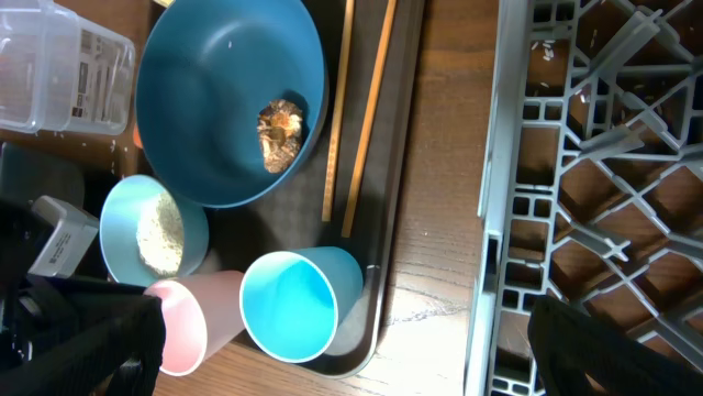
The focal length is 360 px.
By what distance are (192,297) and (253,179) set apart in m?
0.117

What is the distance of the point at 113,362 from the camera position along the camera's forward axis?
7.6 cm

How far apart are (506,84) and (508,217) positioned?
68mm

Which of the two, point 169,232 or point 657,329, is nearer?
point 657,329

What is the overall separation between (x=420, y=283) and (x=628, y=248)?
0.146 metres

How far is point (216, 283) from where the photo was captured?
1.002 ft

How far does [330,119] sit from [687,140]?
0.815ft

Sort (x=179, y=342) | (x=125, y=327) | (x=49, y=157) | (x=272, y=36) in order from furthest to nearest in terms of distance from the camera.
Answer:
(x=49, y=157) → (x=272, y=36) → (x=179, y=342) → (x=125, y=327)

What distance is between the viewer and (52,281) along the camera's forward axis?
247 mm

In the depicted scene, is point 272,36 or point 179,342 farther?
point 272,36

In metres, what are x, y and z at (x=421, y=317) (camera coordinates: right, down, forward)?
(0.061, 0.101, 0.295)

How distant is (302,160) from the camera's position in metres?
0.288

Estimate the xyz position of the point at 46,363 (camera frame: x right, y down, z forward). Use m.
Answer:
(-0.054, 0.030, 0.063)

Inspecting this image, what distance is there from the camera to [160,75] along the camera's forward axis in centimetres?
34.7

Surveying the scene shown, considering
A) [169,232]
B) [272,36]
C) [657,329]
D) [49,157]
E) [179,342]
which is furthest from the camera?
[49,157]

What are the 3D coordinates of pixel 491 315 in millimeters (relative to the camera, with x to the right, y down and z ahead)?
(74, 61, 183)

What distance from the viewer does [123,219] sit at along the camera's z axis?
38.0 cm

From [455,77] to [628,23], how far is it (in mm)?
119

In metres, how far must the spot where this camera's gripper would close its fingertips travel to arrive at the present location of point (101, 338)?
0.055

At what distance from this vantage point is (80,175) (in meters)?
0.449

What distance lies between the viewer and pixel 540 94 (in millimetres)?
252

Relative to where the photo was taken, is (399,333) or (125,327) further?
(399,333)

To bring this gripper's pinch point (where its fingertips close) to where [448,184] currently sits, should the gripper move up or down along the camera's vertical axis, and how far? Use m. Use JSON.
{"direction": "up", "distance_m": 0.044}

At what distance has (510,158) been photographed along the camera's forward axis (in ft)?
0.580

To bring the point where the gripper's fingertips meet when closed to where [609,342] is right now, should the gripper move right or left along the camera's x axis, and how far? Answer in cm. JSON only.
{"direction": "right", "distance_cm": 4.9}

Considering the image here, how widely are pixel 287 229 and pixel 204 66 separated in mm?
187

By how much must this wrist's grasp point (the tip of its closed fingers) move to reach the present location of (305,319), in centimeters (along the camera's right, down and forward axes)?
(-3.3, 6.3, 18.8)
